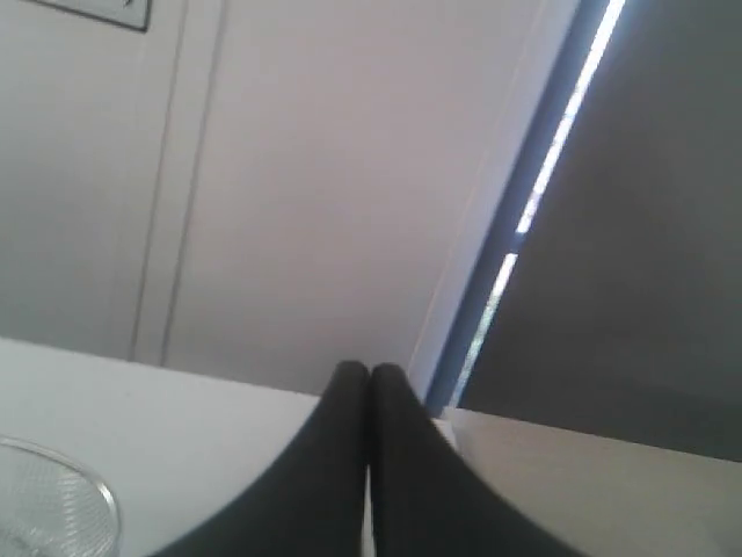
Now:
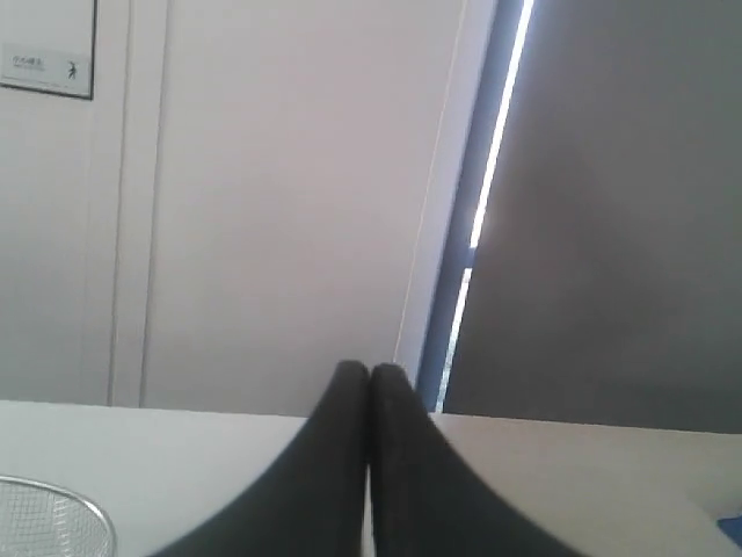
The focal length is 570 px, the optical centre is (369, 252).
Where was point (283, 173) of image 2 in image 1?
[330, 134]
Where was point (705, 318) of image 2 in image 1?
out of view
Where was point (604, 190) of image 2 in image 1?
[672, 193]
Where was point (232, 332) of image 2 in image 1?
[260, 289]
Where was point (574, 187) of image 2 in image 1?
[640, 185]
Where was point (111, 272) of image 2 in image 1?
[146, 215]
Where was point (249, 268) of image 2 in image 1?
[285, 228]
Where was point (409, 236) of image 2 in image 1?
[454, 215]
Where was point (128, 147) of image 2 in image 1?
[172, 90]
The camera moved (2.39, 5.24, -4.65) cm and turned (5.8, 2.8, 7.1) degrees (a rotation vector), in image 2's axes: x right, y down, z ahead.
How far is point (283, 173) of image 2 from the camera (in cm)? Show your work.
In image 1: (330, 134)
Lens distortion: small
With the camera's turn undone = (330, 134) rotated by (-5.8, -2.8, -7.1) degrees = (292, 200)
Disparity in y = 200 − 173 = 27 px
Pixels from centre = 200 − 252 = -52 px
Depth = (focal length × move down − pixels from centre × move ahead) / disparity = (570 × 5.24 − (-52) × (-4.65)) / 27 = (2986.8 − 241.8) / 27 = 2745 / 27 = 101.7 cm
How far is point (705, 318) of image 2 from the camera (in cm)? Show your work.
In image 1: out of view, so can't triangulate
Depth by eye ≈ 113.5 cm
